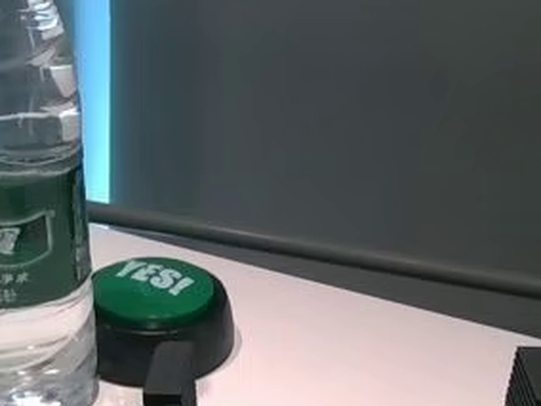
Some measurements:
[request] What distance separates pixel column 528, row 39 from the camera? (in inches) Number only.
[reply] 33.3
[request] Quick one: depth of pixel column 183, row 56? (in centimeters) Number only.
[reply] 98.4
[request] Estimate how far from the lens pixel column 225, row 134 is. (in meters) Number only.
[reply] 1.007
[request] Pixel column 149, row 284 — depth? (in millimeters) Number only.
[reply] 383
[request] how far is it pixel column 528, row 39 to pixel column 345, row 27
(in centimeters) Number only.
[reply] 20.9
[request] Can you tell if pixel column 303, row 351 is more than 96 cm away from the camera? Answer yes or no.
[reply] No.
